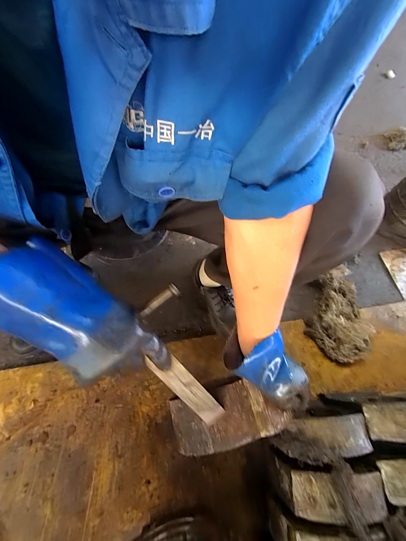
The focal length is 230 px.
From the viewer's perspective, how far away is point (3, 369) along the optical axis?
0.589m

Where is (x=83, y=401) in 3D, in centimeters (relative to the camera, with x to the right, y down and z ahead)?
(-28.9, 31.8, 56.8)

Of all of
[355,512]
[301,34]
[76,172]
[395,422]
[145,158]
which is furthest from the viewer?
[395,422]

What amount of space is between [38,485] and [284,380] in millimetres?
571

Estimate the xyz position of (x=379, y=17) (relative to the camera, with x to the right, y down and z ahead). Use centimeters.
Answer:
(11.2, -16.1, 14.9)

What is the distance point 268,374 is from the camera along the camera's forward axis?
0.364 metres

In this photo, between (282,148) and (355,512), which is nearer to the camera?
(282,148)

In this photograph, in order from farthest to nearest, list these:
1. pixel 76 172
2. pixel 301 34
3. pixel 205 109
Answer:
pixel 76 172
pixel 205 109
pixel 301 34

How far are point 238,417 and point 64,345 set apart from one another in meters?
0.296

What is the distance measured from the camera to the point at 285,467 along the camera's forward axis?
0.426m

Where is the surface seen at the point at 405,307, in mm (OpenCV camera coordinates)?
(618, 113, 715)

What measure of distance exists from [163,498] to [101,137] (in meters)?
0.666

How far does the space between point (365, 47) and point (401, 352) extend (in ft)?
2.569

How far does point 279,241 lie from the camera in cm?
26.0

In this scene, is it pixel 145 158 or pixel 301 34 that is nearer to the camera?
pixel 301 34

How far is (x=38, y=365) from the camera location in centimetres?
59.5

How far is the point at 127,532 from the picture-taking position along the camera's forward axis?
0.469 m

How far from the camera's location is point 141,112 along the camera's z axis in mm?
201

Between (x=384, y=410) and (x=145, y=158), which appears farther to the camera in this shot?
(x=384, y=410)

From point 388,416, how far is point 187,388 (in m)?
0.386

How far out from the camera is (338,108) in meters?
0.181

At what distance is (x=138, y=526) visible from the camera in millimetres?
472

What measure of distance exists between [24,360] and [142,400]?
327mm
